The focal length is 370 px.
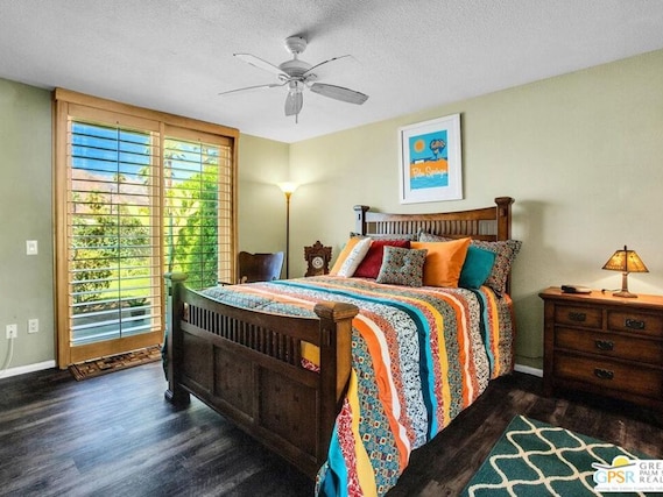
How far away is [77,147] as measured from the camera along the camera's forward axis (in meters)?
3.30

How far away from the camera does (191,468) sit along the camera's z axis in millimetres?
1865

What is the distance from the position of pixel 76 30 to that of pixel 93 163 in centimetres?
136

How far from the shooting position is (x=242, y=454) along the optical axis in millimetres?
1989

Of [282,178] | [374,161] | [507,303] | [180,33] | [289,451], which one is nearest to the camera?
[289,451]

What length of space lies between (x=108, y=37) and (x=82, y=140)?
4.29ft

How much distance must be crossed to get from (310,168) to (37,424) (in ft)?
12.2

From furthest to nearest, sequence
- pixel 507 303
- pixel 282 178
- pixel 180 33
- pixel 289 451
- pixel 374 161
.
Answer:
pixel 282 178 → pixel 374 161 → pixel 507 303 → pixel 180 33 → pixel 289 451

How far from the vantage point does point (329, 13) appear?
2123mm

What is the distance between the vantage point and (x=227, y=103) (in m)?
3.57

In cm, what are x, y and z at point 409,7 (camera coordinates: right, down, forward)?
(43, -134, 208)

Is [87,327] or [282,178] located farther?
[282,178]

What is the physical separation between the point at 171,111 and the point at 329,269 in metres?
2.39

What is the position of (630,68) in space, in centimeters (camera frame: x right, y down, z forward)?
(214, -129, 269)

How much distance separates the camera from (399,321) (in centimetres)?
187

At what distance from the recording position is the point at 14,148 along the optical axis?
3.04 meters

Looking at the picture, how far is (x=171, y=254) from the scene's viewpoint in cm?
394

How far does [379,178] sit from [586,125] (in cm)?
193

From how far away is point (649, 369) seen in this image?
2337mm

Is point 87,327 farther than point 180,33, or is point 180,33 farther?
point 87,327

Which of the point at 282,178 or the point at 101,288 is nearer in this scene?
the point at 101,288

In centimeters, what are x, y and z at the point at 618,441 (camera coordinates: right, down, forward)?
(163, 110, 214)

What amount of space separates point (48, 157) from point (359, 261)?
286 centimetres
